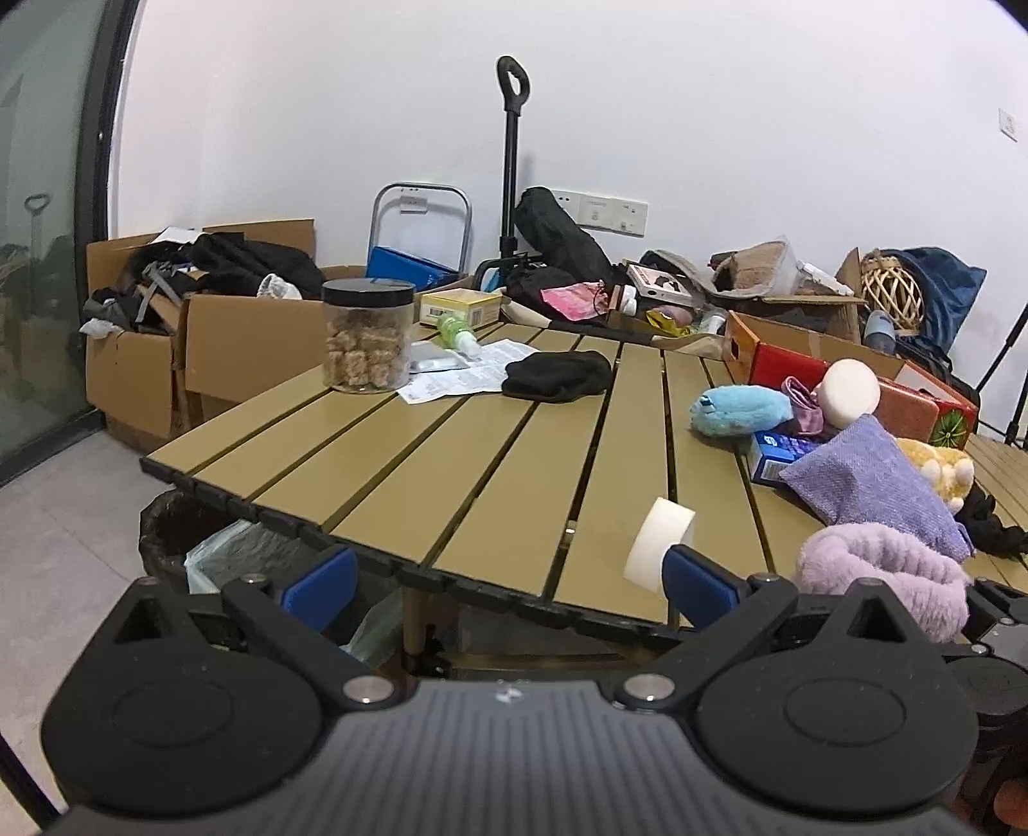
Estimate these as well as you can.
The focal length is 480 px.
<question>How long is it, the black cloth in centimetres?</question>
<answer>10.4 centimeters.</answer>
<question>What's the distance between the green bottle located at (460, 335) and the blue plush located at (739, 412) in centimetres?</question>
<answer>31.7 centimeters.</answer>
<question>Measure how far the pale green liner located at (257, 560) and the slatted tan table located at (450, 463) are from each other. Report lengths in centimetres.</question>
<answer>31.2 centimeters.</answer>
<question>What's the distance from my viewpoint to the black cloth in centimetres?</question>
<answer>44.2 centimeters.</answer>
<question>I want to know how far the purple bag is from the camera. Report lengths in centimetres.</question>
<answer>24.3 centimeters.</answer>
